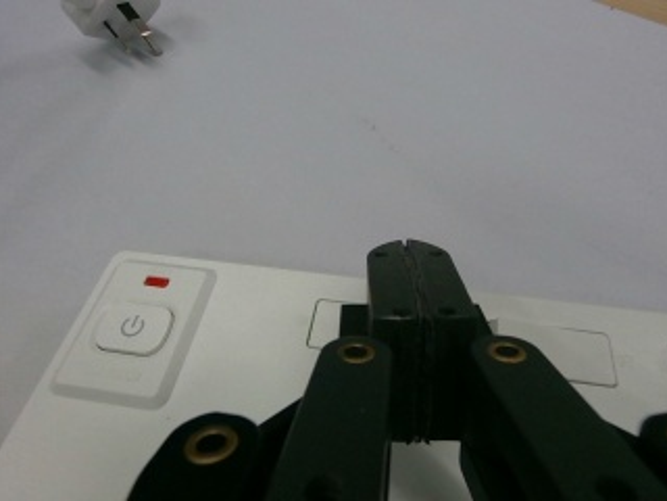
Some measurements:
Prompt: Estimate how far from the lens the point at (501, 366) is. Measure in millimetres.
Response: 61 millimetres

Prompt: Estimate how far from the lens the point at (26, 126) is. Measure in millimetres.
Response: 213 millimetres

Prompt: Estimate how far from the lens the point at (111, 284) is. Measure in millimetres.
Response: 125 millimetres

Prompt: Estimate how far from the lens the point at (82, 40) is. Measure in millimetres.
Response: 258 millimetres

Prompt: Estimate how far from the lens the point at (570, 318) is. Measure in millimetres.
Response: 110 millimetres

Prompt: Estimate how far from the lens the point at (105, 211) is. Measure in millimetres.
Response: 177 millimetres

